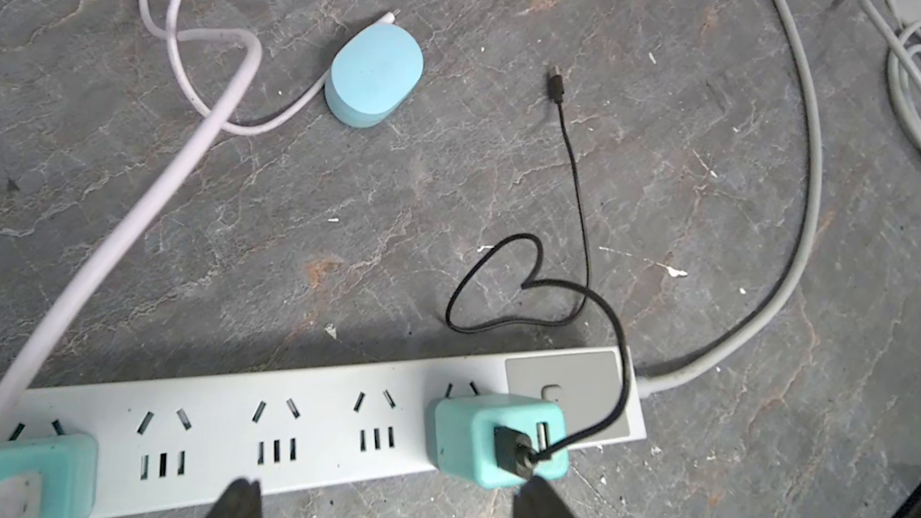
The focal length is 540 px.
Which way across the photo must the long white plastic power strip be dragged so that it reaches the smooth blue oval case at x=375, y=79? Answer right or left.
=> Right
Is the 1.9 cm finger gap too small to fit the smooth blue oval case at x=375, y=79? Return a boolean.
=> True
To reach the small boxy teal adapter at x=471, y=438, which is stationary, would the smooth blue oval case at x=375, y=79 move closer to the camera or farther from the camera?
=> Closer
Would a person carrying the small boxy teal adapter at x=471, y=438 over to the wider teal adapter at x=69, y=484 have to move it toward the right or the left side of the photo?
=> Left
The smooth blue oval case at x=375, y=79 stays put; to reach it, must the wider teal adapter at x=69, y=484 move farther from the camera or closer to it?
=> Farther
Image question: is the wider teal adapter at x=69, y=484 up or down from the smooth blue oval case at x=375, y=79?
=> Down
